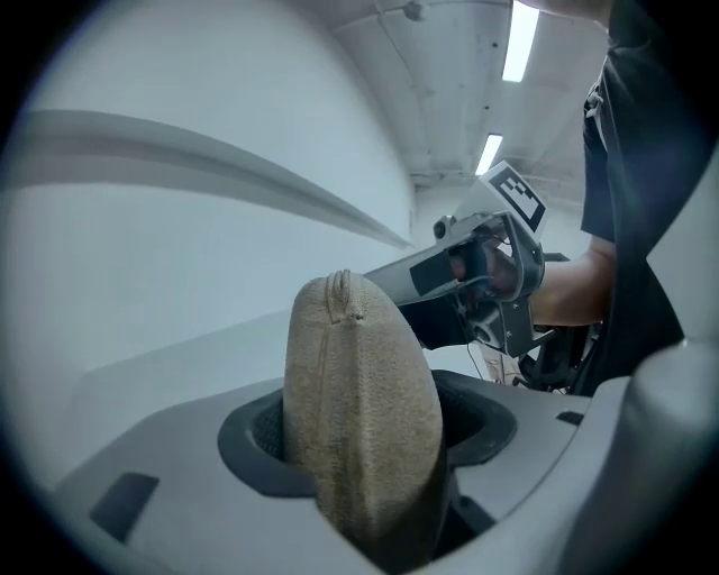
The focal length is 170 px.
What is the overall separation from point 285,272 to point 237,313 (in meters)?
0.363

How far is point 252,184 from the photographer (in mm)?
664

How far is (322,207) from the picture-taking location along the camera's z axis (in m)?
1.178

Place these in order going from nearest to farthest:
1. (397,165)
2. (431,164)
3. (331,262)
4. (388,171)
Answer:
1. (331,262)
2. (388,171)
3. (397,165)
4. (431,164)

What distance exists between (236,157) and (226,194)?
0.165 meters

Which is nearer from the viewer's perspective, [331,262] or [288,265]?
[288,265]

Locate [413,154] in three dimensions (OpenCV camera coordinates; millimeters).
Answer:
(925, -2501, 2639)

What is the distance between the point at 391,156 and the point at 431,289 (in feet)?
9.111

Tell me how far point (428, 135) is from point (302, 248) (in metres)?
2.799

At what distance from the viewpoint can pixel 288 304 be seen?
0.988 metres

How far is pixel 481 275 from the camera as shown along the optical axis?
0.116 m

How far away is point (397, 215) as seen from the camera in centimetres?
252.3

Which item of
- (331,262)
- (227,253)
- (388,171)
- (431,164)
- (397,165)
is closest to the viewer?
(227,253)

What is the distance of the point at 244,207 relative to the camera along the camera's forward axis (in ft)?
2.148

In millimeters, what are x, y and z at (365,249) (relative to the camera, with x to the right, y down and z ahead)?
(14, -442, 1950)

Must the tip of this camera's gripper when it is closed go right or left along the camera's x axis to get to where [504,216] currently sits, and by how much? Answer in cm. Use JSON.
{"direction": "right", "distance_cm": 9.6}

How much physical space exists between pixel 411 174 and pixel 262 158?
379.4cm

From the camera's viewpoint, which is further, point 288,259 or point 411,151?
point 411,151

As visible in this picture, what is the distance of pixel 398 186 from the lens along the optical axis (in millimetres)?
2500

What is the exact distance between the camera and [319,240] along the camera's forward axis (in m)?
1.196

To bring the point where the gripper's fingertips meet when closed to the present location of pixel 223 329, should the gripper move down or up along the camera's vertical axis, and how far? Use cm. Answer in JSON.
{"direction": "down", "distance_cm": 13.3}

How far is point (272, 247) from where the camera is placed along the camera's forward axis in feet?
2.767

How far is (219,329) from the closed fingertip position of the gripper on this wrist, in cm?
83.3

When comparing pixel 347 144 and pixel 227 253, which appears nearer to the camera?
pixel 227 253

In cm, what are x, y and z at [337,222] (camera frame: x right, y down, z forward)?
(-22.8, -55.1, 138.1)

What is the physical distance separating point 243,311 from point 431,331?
872mm

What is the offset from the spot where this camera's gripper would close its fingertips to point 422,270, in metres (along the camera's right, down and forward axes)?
(0.033, -0.066, 0.004)
